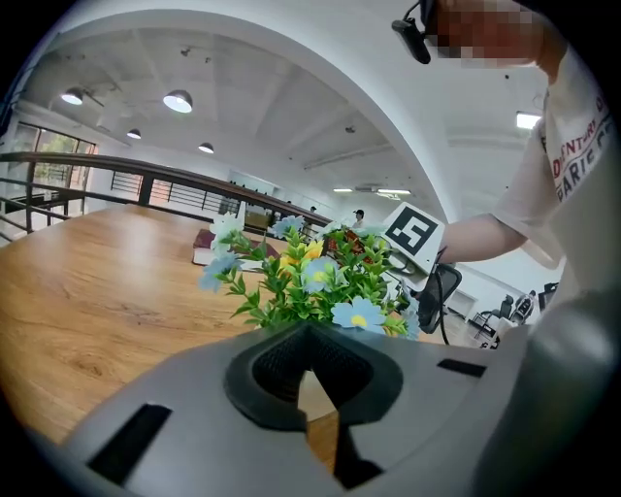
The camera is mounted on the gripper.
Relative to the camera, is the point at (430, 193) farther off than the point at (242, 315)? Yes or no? Yes.
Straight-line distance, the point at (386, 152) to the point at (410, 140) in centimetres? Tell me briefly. The distance is about 249 centimetres.
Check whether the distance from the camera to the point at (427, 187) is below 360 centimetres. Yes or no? Yes.
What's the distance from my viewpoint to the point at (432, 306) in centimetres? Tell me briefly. About 91 centimetres.
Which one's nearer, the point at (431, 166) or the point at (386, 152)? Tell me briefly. The point at (431, 166).
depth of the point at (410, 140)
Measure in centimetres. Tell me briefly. Around 120 centimetres.
